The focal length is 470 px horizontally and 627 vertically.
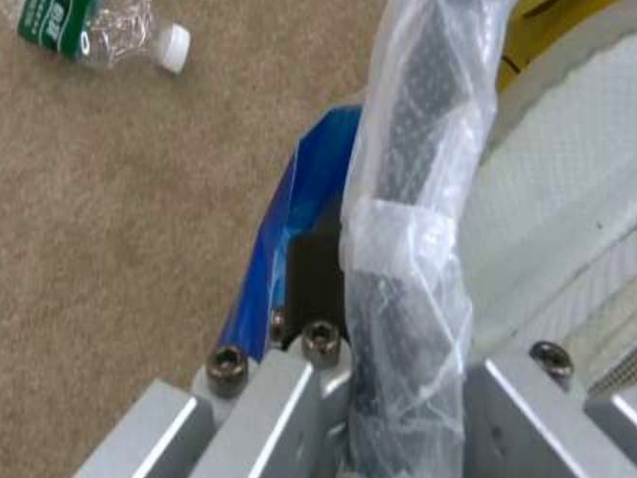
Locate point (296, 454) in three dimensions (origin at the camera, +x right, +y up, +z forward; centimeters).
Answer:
(-0.4, -2.8, 8.3)

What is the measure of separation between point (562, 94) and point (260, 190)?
0.971 feet

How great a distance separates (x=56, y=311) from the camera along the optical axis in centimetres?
35.9

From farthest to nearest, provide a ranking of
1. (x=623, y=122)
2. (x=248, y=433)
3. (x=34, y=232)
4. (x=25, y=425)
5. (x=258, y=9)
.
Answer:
(x=258, y=9)
(x=34, y=232)
(x=25, y=425)
(x=623, y=122)
(x=248, y=433)

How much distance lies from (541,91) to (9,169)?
39.4cm

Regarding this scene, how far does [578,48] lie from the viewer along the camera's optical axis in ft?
0.496

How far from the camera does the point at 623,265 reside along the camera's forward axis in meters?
0.154

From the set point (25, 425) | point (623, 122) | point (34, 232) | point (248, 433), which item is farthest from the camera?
point (34, 232)

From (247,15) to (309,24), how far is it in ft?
0.208

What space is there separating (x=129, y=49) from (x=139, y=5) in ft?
0.098

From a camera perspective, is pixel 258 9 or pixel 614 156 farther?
pixel 258 9

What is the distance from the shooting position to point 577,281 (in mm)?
156

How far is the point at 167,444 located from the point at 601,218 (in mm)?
147

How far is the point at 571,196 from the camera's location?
158 millimetres

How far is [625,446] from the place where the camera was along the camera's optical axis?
78mm

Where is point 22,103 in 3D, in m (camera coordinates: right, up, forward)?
(-0.252, 0.087, 0.391)

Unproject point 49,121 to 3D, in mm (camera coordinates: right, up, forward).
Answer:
(-229, 75, 392)

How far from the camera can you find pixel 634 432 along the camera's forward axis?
7.7 cm

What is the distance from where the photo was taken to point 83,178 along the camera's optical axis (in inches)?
15.28

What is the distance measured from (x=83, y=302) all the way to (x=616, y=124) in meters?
0.358

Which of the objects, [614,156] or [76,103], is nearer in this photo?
[614,156]

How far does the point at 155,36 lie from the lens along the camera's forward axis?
16.07 inches
